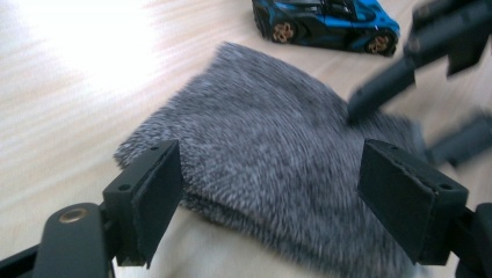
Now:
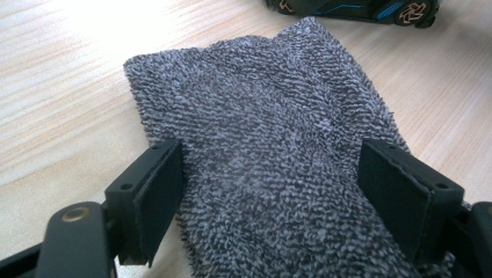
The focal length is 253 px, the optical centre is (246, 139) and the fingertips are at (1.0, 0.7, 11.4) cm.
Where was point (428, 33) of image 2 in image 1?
[392, 59]
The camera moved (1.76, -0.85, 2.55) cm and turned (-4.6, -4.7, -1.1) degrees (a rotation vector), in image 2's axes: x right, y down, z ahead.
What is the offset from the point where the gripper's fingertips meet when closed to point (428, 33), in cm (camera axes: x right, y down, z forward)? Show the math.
In image 1: (392, 59)
Lens distortion: small
Without the rotation = (392, 59) rotated by (4.6, 4.7, 1.1) degrees = (428, 34)
Disparity in y = 34 - 33 = 1 px, too small to triangulate
Depth by eye ≈ 19.2 cm
Right of the camera ≈ 14.0 cm
Down from the camera ≈ -8.2 cm
From the fingertips = (right, down, depth) - fingertips = (14.0, -8.2, 19.2) - (1.0, 0.7, 11.4) = (13.0, -8.9, 7.8) cm
Between the fingers? no
